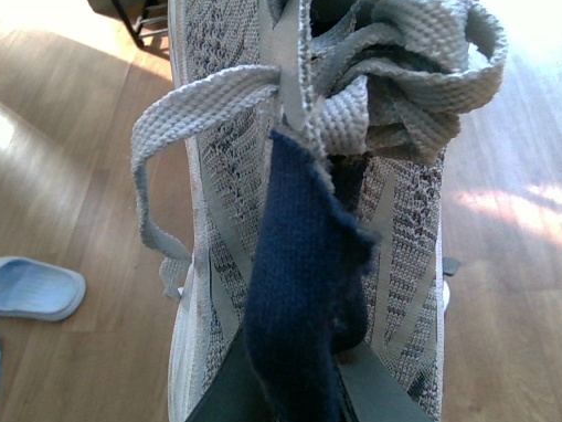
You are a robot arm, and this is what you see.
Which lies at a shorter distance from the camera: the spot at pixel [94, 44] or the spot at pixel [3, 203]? spot at pixel [3, 203]
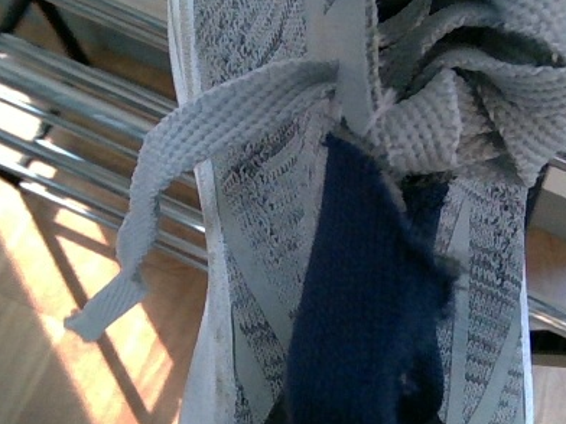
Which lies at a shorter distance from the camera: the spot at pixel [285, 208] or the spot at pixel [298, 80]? spot at pixel [298, 80]
